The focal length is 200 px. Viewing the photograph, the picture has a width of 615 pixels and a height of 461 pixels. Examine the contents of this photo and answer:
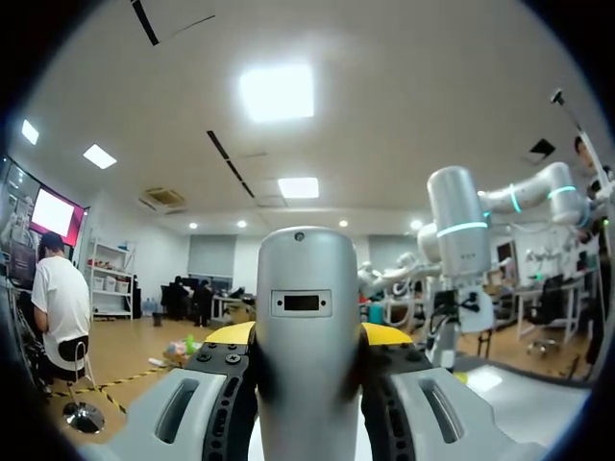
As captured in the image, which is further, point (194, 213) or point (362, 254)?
point (362, 254)

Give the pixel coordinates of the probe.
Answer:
[307,287]

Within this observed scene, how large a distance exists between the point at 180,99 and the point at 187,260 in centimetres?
496.1

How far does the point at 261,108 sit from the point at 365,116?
102.6cm

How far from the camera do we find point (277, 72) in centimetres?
120.9

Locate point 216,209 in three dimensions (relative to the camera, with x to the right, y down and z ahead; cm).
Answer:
(-201.4, -58.9, 393.0)

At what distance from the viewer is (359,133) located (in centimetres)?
200.2

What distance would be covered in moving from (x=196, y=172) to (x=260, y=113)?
1.563 meters

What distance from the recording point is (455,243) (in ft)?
0.866

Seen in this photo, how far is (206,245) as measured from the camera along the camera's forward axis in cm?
522.0

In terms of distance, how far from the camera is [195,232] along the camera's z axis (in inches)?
203.26

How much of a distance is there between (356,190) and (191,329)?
4.196 meters

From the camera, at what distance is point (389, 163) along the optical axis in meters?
2.519

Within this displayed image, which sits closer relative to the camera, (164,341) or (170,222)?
(164,341)

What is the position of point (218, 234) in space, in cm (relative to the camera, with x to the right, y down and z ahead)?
(-263.3, -8.4, 529.9)

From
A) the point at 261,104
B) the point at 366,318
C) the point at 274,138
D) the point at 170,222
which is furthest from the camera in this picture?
the point at 170,222

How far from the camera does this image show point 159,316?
10.178 ft

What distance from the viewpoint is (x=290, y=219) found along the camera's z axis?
434.9 cm
